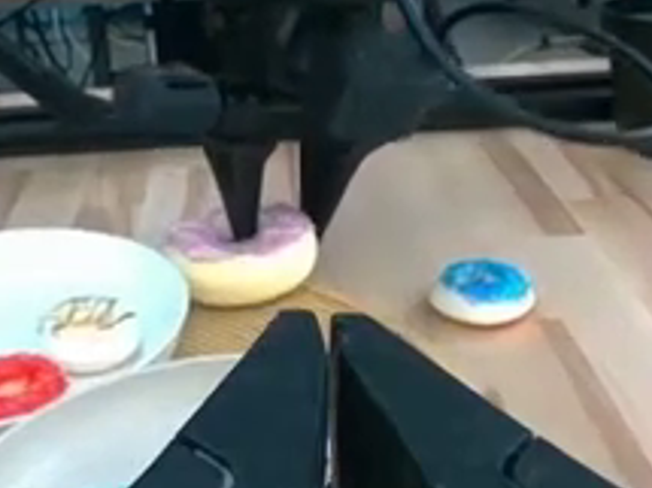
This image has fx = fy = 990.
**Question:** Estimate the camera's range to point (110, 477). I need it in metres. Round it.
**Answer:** 0.35 m.

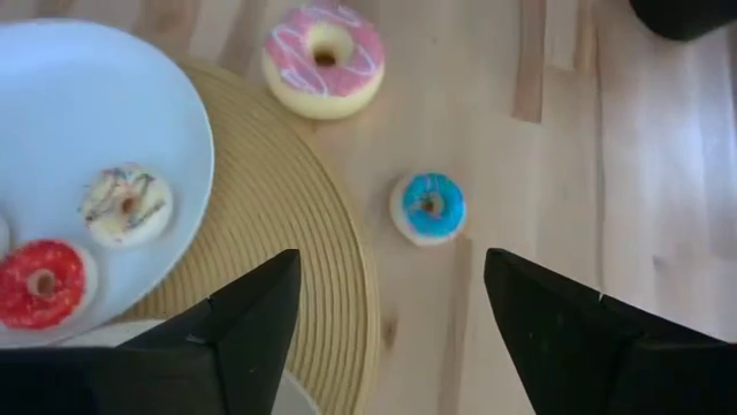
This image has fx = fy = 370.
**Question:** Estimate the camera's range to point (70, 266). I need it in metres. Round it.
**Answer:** 0.20 m.

